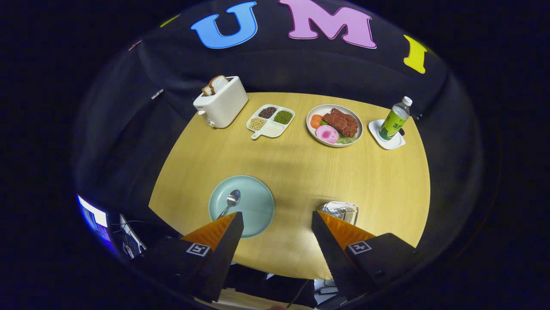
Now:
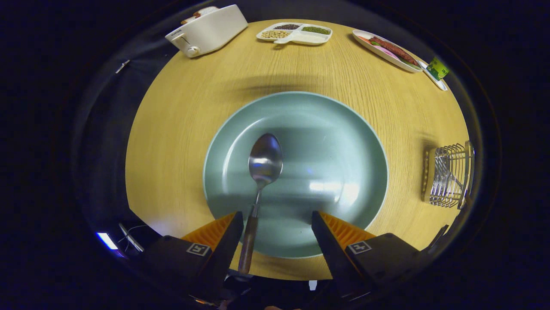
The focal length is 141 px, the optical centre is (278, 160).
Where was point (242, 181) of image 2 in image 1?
[223, 204]
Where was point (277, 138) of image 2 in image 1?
[239, 192]
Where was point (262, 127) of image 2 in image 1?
[234, 187]
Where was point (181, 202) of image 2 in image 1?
[194, 210]
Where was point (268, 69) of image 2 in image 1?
[246, 156]
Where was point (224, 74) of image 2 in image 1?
[226, 153]
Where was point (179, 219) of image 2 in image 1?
[190, 218]
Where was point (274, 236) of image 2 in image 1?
hidden
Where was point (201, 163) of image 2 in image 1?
[209, 195]
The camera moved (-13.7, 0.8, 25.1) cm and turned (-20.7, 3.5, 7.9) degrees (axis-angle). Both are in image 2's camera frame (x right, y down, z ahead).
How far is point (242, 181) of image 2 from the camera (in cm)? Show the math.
In image 1: (223, 204)
Lens distortion: too large to triangulate
Estimated depth ≈ 16.4 cm
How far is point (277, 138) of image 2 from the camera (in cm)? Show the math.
In image 1: (239, 192)
Lens distortion: too large to triangulate
Estimated depth ≈ 16.5 cm
